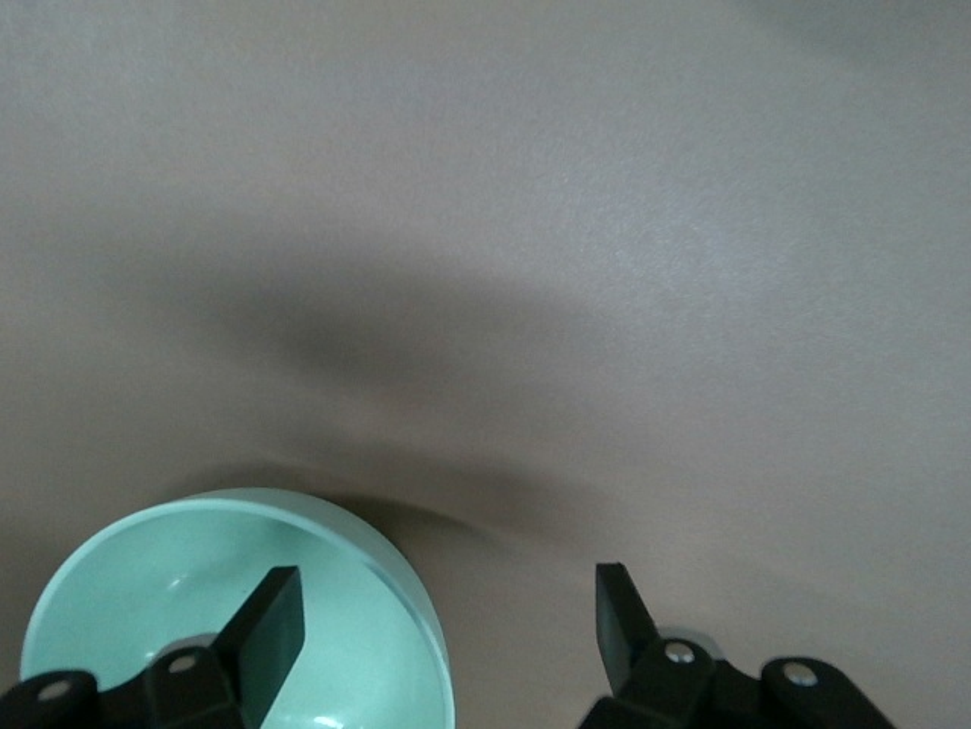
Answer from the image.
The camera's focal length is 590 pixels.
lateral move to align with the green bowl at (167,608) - 11 cm left
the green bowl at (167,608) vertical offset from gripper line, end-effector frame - 3 cm down
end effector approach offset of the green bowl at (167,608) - 5 cm
